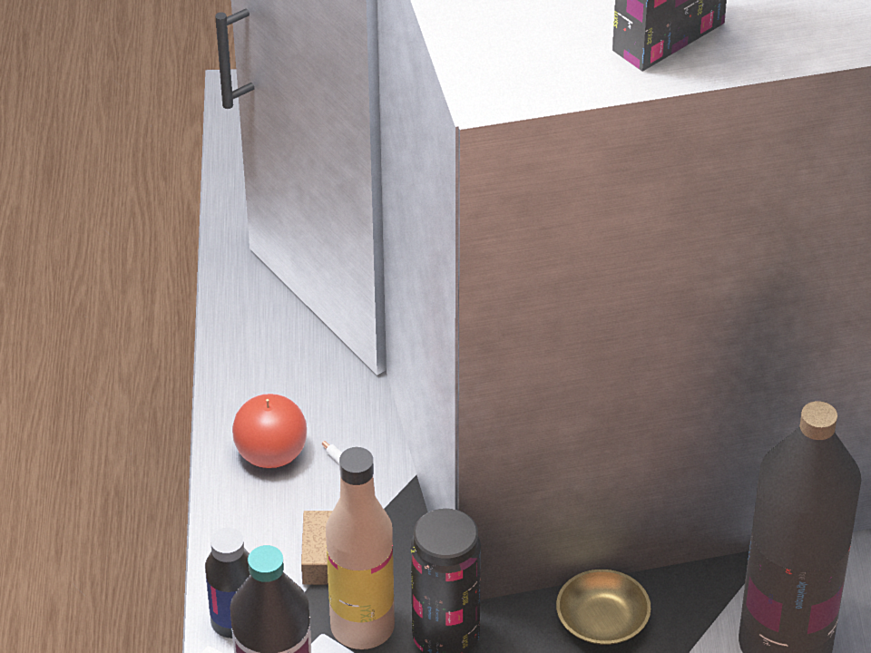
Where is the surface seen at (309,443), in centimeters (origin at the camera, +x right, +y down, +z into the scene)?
(-12.5, 11.7, 261.9)

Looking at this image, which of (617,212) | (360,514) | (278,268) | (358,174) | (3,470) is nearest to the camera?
(617,212)

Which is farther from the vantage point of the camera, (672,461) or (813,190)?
(672,461)

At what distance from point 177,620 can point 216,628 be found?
1.163m

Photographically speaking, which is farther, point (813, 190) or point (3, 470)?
point (3, 470)

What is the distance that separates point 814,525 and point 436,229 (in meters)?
0.414

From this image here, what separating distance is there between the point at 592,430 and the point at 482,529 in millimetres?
148

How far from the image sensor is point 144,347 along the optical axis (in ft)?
12.986

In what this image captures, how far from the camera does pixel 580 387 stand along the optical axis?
7.534 ft

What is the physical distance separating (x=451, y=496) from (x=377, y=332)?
298mm

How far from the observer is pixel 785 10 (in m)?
2.152

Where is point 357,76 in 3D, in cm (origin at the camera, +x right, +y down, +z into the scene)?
(-7.2, -23.0, 241.5)

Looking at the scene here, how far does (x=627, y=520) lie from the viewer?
2.442 meters

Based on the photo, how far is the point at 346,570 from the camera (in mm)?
2357

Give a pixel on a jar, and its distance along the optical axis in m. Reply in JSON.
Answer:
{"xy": [445, 582], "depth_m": 2.341}

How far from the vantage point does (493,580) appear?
2460 mm

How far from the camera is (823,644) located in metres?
2.392

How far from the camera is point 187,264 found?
13.401ft
